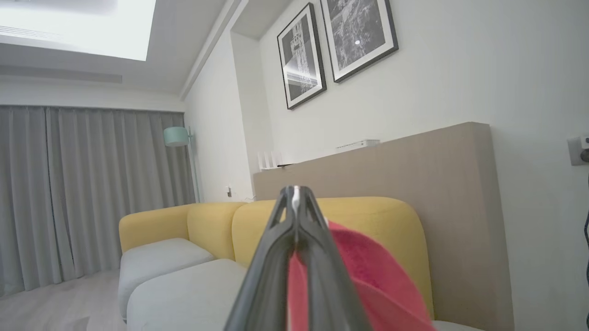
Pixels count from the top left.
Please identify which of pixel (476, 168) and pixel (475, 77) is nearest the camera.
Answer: pixel (476, 168)
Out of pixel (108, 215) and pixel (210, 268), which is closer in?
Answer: pixel (210, 268)
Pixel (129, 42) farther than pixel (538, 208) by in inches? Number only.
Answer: 52.0
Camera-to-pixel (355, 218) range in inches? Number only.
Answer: 28.7
